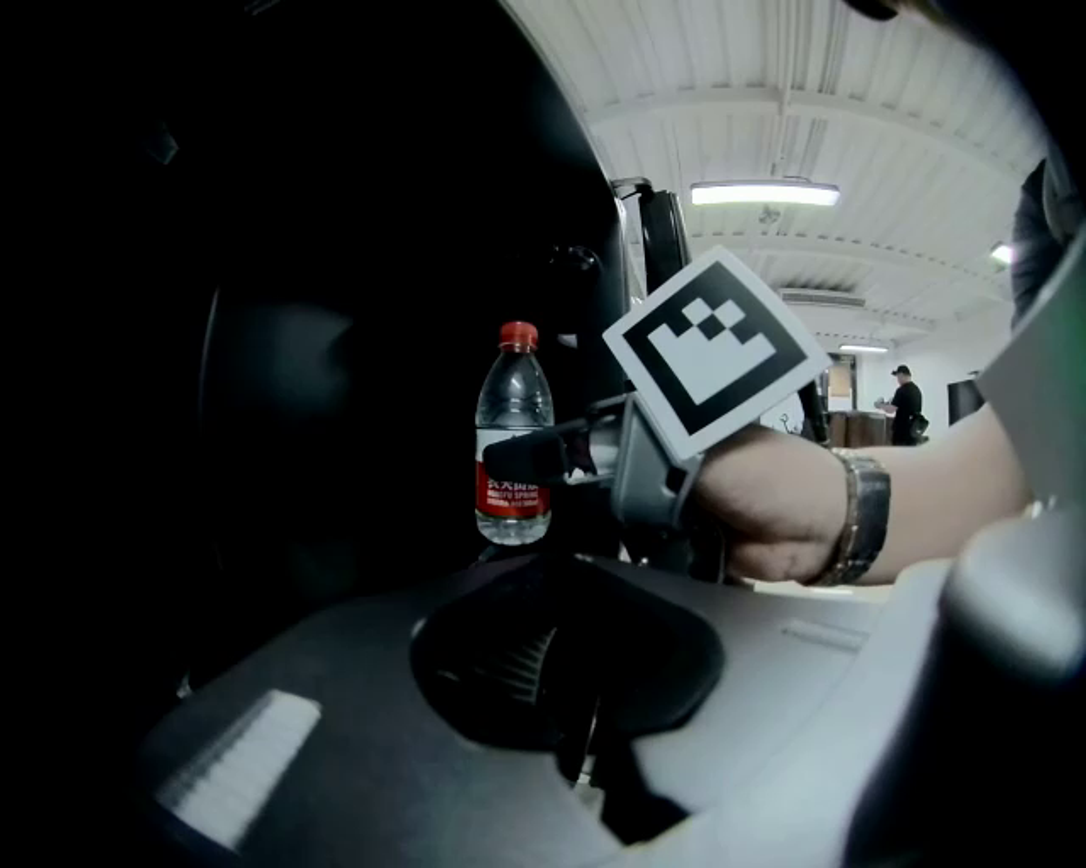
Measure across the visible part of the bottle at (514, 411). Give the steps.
True size ≈ 17.8 cm
Endpoints: (514, 322), (514, 545)
Size in pixels = 545 − 322 = 223 px
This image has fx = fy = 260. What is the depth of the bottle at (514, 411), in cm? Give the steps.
Distance from the camera = focal length × true size ÷ size in pixels = 260 × 17.8 ÷ 223 = 20.8 cm
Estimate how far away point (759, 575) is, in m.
0.11
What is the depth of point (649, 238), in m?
0.23
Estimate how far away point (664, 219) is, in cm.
22.0
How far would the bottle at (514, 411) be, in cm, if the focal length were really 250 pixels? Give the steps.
Distance from the camera = focal length × true size ÷ size in pixels = 250 × 17.8 ÷ 223 = 20.0 cm
